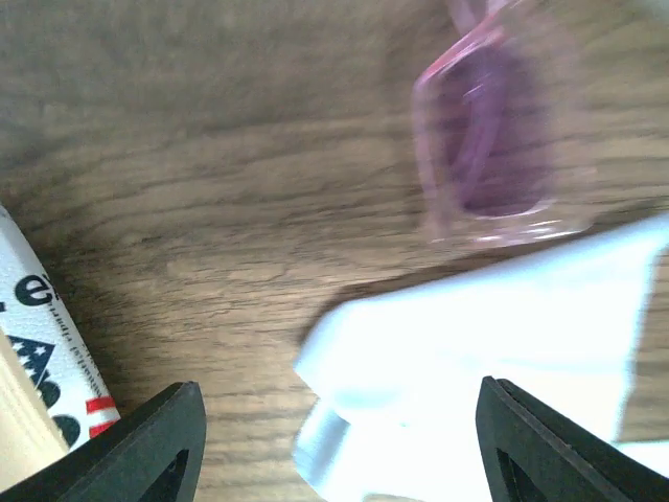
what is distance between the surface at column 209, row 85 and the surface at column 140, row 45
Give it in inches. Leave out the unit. 1.2
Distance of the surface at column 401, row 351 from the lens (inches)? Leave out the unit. 6.2
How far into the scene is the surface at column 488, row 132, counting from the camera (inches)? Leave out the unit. 5.8
